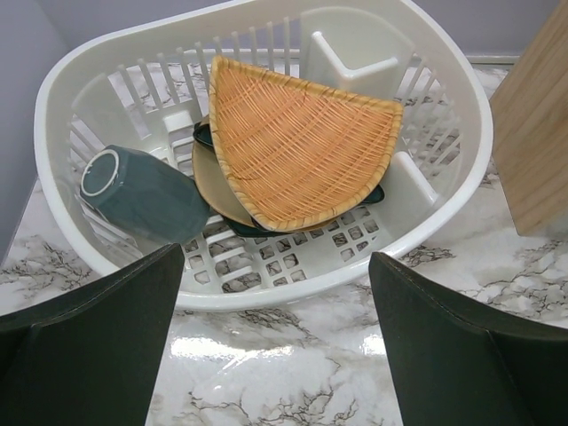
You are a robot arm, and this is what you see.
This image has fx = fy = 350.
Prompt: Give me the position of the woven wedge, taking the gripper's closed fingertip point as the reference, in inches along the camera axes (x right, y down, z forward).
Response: 0.8, -4.0, 10.2

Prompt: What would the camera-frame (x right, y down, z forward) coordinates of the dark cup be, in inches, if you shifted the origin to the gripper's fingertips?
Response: -4.9, -1.5, 6.6

